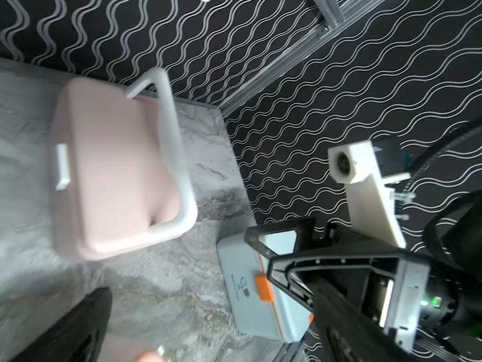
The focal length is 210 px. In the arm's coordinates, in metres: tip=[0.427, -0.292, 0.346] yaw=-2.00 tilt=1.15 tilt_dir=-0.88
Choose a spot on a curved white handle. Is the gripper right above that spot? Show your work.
Curved white handle: pixel (165, 230)
Going straight down, the gripper lands at: (52, 305)
Error right in the image ~ 0.071 m
Error up in the image ~ 0.081 m
Image right, in the arm's axes = (cos(yaw), sin(yaw)) = (cos(-2.00), sin(-2.00)) = (-0.416, -0.909)
Image up, in the arm's axes = (-sin(yaw), cos(yaw)) = (0.909, -0.416)
Move = error right * image right + error up * image up = 0.071 * (-0.416, -0.909) + 0.081 * (0.909, -0.416) = (0.044, -0.098) m
New position = tip + move = (0.427, -0.292) + (0.044, -0.098) = (0.471, -0.390) m
Length of the move = sqrt(0.044**2 + (-0.098)**2) = 0.107 m
Lined up (within 0.02 m)? 0.107 >= 0.02, so no
